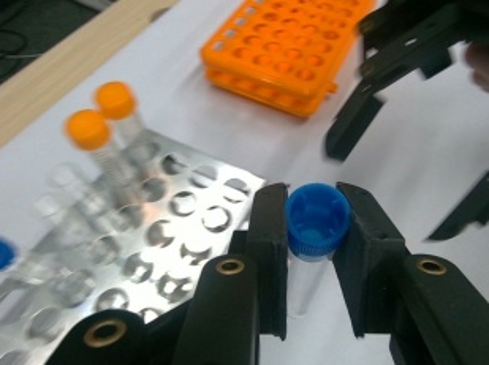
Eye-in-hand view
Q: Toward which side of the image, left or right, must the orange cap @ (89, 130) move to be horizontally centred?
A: Right.
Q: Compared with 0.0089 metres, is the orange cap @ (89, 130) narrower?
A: Nope.
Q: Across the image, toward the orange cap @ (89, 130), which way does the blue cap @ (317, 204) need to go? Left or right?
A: Left.
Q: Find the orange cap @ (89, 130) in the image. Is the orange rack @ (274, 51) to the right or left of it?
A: Right.
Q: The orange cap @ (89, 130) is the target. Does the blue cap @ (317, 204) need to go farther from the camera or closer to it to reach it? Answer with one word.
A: Farther.
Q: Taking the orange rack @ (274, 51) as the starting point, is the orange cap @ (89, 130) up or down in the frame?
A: Down.
